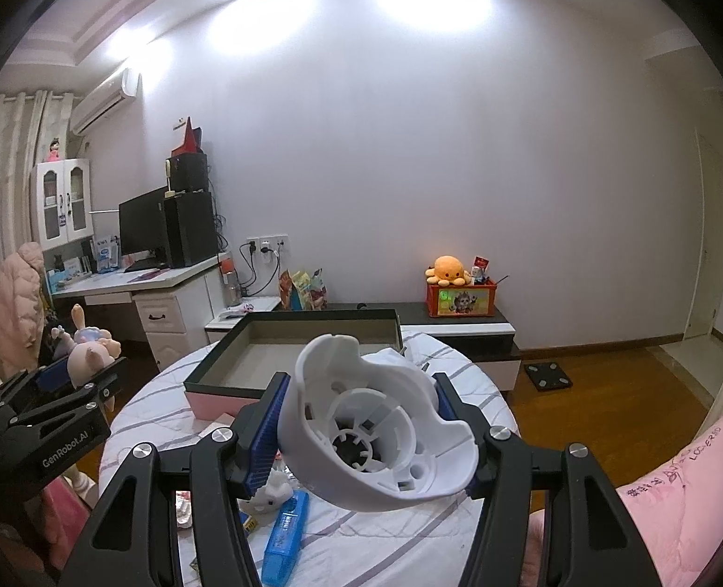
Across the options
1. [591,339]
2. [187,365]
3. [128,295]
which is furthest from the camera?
[591,339]

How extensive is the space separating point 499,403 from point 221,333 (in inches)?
50.12

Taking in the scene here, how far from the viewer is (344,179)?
4.493 ft

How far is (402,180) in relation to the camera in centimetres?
134.8

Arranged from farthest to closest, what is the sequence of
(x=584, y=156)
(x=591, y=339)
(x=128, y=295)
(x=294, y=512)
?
(x=591, y=339) → (x=584, y=156) → (x=128, y=295) → (x=294, y=512)

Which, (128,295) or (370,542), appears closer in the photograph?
(370,542)

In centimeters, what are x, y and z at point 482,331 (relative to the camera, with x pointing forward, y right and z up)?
(116.8, 52.5, -15.9)

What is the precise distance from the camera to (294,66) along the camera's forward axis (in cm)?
117.6

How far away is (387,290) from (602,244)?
1.413m

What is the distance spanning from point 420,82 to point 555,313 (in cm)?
152.5

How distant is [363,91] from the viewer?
121.0cm

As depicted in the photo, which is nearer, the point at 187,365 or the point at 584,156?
the point at 187,365

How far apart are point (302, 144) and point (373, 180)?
41.8 cm

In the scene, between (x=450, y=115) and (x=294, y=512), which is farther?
(x=450, y=115)

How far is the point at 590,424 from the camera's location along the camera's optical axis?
0.964 m

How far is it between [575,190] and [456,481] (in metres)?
1.806

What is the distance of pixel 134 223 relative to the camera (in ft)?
4.423

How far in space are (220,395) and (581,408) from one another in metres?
1.603

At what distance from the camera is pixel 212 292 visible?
53.52 inches

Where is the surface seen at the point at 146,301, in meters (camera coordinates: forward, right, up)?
(1.071, -1.003, -0.025)

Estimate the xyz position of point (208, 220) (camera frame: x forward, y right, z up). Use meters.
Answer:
(1.364, -0.818, 0.399)

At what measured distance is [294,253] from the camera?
1507mm

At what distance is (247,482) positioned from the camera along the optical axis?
5.9 cm
